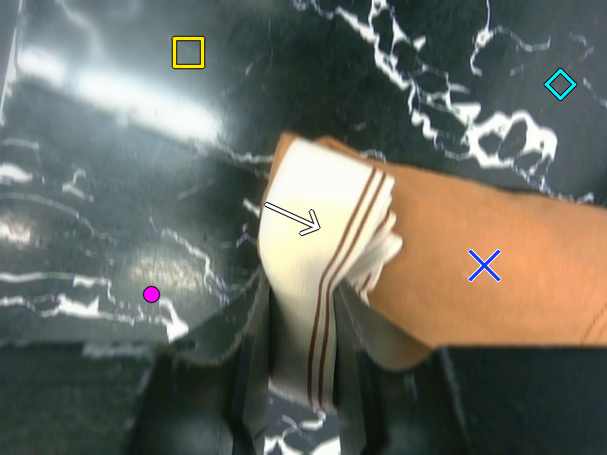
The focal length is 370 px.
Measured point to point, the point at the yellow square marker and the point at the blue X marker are 5.3 inches apart.
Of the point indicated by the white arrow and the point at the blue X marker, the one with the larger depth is the point at the blue X marker.
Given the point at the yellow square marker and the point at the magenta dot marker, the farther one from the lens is the point at the magenta dot marker.
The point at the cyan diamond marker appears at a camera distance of 5.9 inches.
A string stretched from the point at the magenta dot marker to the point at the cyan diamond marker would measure 7.4 inches.
